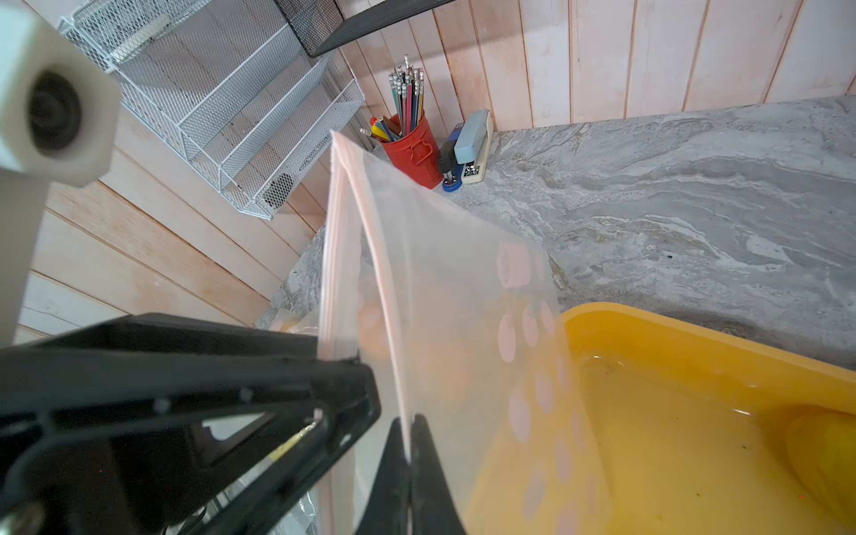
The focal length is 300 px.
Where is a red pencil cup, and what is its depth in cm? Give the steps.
Location: (414, 151)
Endpoints: (406, 136), (438, 183)
Span in the image = √((438 - 406)² + (183 - 136)²) = 57 px
Actual span ≈ 10.7 cm
Depth = focal length · actual span / span in the image = 300 · 10.7 / 57 = 56.3 cm
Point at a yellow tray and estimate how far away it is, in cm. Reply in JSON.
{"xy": [693, 396], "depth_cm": 25.9}
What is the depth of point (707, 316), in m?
0.290
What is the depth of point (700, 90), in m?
0.411
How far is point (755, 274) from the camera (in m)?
0.291
